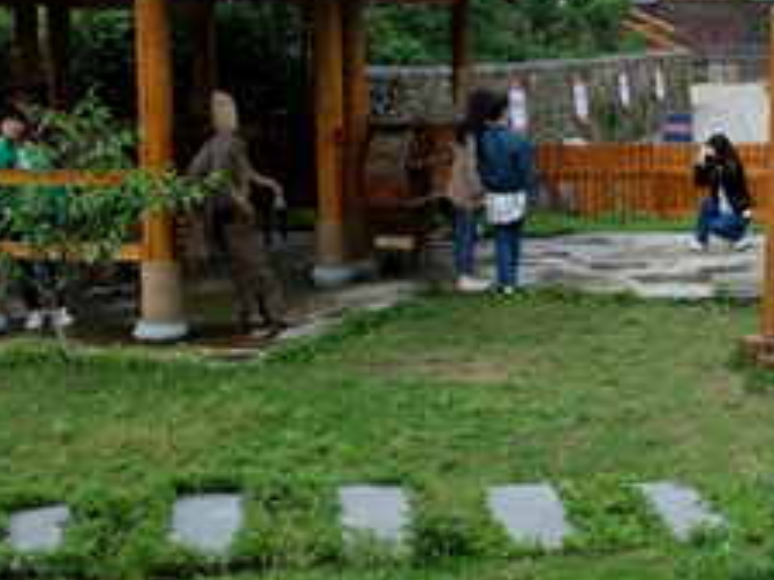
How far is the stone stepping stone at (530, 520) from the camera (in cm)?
544.9
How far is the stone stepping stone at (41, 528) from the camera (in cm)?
531.1
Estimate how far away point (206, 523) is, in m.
5.398
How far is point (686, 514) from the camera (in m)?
5.508
